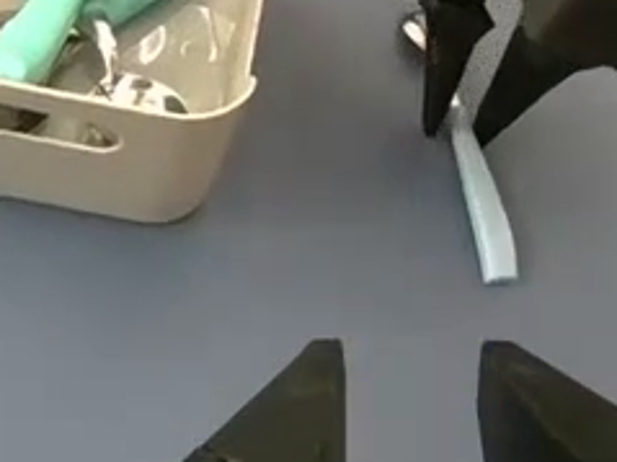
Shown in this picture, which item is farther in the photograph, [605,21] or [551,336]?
[551,336]

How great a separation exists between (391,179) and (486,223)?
1.77 inches

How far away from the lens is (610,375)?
1.114 feet

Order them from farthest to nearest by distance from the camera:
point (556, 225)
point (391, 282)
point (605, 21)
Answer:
point (556, 225) → point (391, 282) → point (605, 21)

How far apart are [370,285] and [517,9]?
0.190m

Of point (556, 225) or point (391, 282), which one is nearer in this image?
point (391, 282)

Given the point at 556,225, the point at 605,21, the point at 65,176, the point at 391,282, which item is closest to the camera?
the point at 605,21

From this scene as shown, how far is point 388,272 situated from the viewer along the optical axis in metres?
0.340

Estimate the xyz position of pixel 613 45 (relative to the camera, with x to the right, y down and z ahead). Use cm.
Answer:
(10.0, -6.1, 26.9)

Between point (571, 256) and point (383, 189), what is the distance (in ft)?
0.291

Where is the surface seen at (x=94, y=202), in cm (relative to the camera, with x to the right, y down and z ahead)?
(-7.8, -1.0, 31.0)

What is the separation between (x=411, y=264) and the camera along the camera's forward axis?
34.4 centimetres

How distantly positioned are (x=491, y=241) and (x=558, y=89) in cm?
10.8

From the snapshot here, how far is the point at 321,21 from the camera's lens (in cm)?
39.7

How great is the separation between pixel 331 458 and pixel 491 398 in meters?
0.026

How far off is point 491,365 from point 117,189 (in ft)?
0.717

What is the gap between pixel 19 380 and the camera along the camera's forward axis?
0.946 feet

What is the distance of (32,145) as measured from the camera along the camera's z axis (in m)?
0.279

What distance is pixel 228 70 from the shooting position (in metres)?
0.360

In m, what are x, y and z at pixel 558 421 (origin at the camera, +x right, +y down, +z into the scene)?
(0.024, 0.018, 0.079)

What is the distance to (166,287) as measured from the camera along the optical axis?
1.036 ft

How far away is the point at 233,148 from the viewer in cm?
35.2
